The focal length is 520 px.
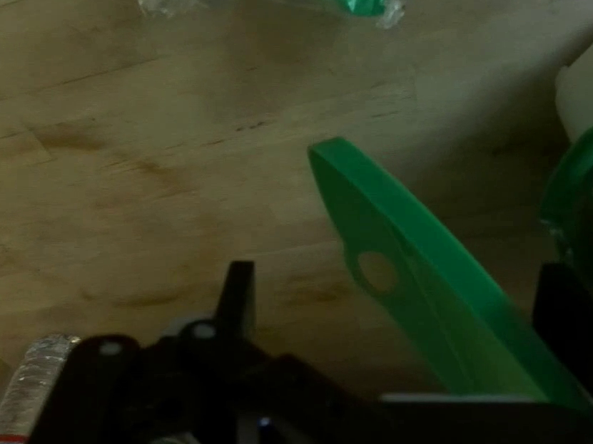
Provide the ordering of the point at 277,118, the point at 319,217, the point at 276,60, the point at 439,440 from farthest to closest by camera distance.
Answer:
the point at 319,217 → the point at 277,118 → the point at 276,60 → the point at 439,440

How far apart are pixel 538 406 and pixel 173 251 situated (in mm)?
326

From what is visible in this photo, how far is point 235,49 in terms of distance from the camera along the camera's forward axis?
274 millimetres

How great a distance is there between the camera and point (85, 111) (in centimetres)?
30.4

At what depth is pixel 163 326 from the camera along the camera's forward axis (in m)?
0.462

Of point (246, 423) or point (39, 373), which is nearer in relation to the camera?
point (246, 423)

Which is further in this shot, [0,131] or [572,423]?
[0,131]

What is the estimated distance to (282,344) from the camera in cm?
47.8

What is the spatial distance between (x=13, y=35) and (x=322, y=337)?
326mm

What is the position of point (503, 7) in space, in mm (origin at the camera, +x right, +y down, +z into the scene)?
(100, -104, 254)

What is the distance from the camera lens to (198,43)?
27.2 centimetres

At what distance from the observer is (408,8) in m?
0.256

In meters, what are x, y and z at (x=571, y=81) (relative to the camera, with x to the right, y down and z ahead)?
(0.137, -0.070, 0.262)

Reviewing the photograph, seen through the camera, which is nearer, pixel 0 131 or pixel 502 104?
pixel 502 104

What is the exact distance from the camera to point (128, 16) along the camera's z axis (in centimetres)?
26.3

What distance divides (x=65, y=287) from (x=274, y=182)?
0.212m

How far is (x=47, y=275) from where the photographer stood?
1.367ft

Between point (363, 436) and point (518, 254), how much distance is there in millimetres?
339

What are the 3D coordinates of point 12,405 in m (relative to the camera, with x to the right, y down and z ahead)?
(-0.231, 0.149, 0.426)

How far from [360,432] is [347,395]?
0.012 metres

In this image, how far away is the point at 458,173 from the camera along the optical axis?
1.079 ft

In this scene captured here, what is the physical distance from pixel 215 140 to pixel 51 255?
7.02 inches

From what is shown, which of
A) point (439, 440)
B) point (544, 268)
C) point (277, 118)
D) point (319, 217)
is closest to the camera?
point (439, 440)
